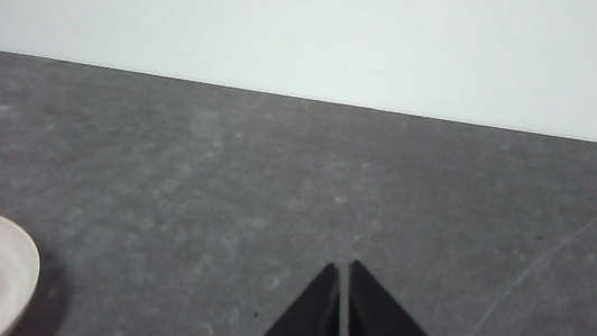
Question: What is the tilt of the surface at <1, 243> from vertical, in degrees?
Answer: Approx. 55°

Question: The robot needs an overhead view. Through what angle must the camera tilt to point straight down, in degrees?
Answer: Approx. 64°

